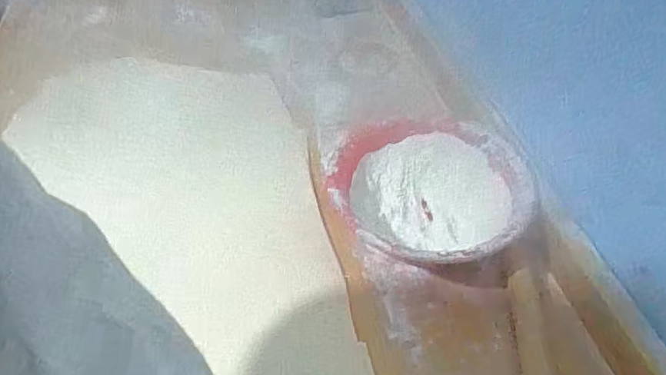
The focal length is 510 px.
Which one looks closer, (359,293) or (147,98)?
(147,98)

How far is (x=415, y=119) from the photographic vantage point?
23.50 inches

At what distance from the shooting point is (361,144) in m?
0.589

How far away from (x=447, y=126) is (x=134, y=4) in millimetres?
363

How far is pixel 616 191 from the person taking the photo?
1.593 ft

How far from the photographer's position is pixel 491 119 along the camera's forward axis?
0.586 metres

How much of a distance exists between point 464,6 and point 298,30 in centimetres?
17.0

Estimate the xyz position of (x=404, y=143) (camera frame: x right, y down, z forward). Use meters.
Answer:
(0.084, -0.052, 0.603)

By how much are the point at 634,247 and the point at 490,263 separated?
12.9 cm

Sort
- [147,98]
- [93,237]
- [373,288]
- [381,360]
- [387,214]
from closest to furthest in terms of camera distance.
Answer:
[93,237], [147,98], [381,360], [373,288], [387,214]

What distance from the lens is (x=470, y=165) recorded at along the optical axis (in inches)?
23.08

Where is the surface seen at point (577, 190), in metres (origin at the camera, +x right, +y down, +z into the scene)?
(0.239, 0.003, 0.501)

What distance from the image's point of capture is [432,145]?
603 mm

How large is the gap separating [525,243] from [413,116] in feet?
0.620

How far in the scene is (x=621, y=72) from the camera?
548 mm

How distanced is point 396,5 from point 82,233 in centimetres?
34.8

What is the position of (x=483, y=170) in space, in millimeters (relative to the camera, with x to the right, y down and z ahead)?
(168, -19, 575)

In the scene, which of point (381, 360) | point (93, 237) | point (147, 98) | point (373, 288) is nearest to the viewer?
point (93, 237)

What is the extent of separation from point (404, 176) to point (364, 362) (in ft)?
0.726

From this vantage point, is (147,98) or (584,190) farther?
(584,190)

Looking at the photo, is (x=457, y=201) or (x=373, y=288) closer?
(x=373, y=288)

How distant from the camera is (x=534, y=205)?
51.7 centimetres

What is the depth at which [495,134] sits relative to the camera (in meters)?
0.579
